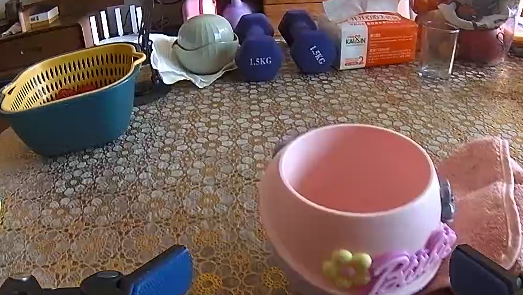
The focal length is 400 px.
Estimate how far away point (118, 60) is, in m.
0.448
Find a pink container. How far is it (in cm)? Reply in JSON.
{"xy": [352, 218], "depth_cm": 17.5}
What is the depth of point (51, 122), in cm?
33.0
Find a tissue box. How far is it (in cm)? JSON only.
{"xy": [373, 36], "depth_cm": 54.6}
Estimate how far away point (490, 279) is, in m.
0.105
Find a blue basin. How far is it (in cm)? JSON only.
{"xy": [75, 111], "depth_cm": 33.6}
